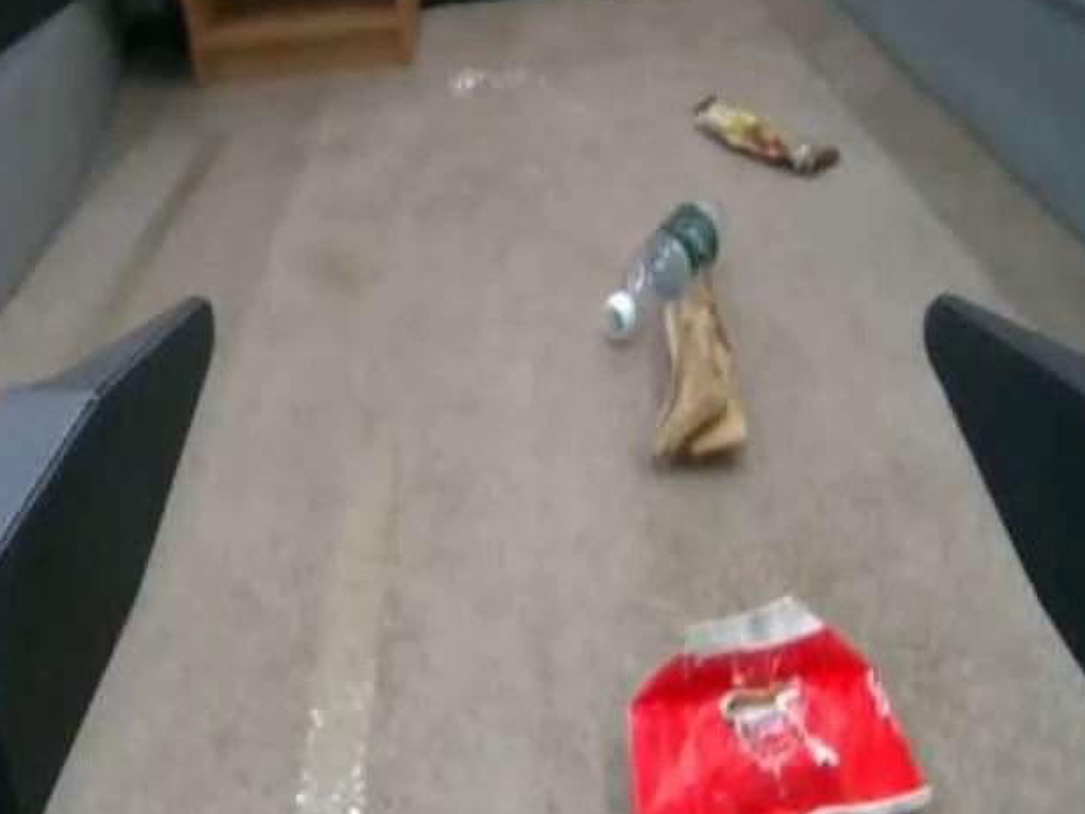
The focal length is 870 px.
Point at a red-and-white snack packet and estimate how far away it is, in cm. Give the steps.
Pixel: (766, 730)
Edge pixels: (633, 758), (887, 695)
Size in pixels = √((887 − 633)² + (758 − 695)²) = 262 px
Actual size ≈ 15.0 cm
Depth = focal length × actual size ÷ size in pixels = 870 × 15.0 ÷ 262 = 49.8 cm
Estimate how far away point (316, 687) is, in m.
0.587
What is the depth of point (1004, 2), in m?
1.005
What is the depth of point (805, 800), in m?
0.470
